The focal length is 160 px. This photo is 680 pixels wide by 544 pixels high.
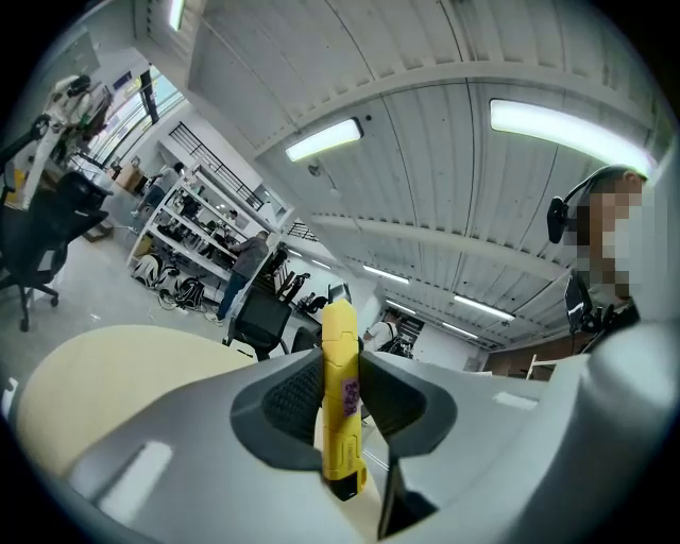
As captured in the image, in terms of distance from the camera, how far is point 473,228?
1.698m

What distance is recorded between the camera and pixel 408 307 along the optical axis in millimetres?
4453

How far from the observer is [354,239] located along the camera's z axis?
391.3 centimetres

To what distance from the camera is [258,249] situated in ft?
7.642

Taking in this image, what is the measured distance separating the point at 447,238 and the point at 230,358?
102.87 inches

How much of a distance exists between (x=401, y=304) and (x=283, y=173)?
14.994ft

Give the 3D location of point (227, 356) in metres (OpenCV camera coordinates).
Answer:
(-0.539, 0.410, 0.626)

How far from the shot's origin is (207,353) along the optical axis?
1.787 feet

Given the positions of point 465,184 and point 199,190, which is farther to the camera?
point 199,190

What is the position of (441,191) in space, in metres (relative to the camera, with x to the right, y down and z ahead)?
(1.173, -0.924, 1.565)

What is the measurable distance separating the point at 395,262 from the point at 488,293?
7.149ft

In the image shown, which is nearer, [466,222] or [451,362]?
[466,222]

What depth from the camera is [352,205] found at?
2.818 metres

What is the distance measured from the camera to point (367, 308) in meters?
4.481

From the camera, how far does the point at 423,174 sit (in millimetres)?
1520

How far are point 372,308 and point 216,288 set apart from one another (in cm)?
398.8

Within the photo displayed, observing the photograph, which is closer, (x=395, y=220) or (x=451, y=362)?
(x=395, y=220)
